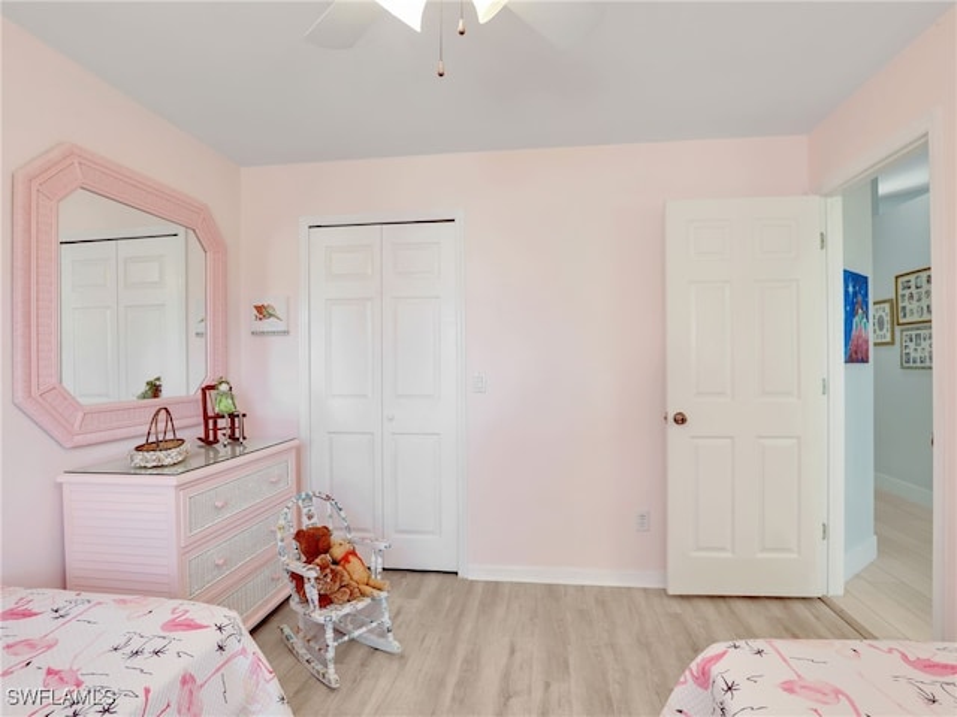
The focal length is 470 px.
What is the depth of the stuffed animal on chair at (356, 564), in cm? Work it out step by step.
Endpoints: (332, 538), (378, 595)
True size ≈ 32.5 cm
Apparent size = sqrt((378 - 332)^2 + (595 - 538)^2) = 73 px
Distance = focal length * true size / apparent size = 470 * 32.5 / 73 = 209.2 cm
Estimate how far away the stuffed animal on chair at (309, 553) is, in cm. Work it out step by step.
Endpoints: (306, 527), (301, 583)
True size ≈ 25.9 cm
Apparent size = sqrt((306 - 301)^2 + (583 - 527)^2) = 56 px
Distance = focal length * true size / apparent size = 470 * 25.9 / 56 = 217.4 cm
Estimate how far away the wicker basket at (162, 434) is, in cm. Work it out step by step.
Endpoints: (160, 406), (160, 467)
True size ≈ 25.4 cm
Apparent size = 467 - 406 = 61 px
Distance = focal length * true size / apparent size = 470 * 25.4 / 61 = 195.7 cm
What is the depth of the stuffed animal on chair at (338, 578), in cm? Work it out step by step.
Endpoints: (326, 554), (335, 605)
True size ≈ 21.8 cm
Apparent size = sqrt((335 - 326)^2 + (605 - 554)^2) = 52 px
Distance = focal length * true size / apparent size = 470 * 21.8 / 52 = 197.0 cm
